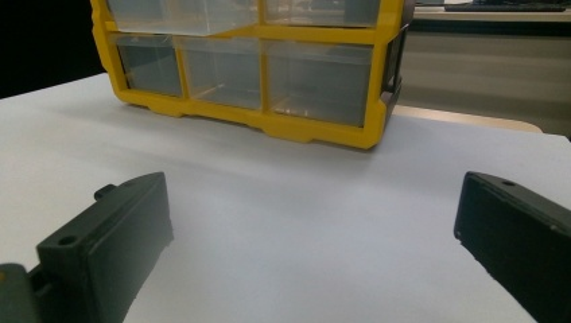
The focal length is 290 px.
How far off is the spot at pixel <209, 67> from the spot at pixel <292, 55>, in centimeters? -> 12.1 centimeters
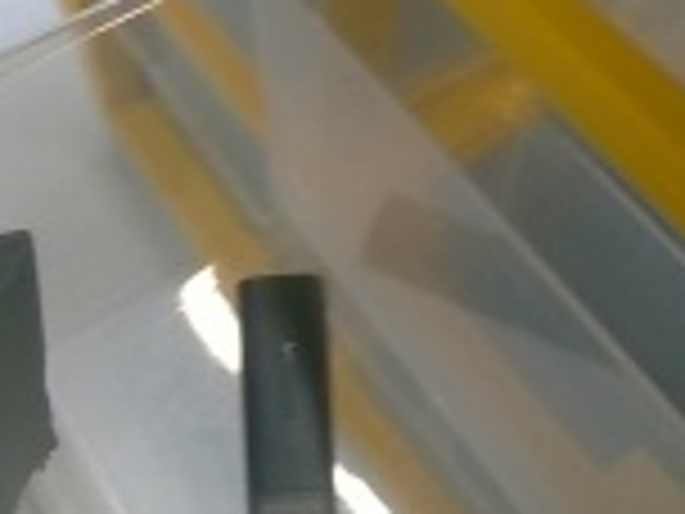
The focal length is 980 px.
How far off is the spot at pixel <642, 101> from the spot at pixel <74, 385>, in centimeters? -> 25.0 centimeters
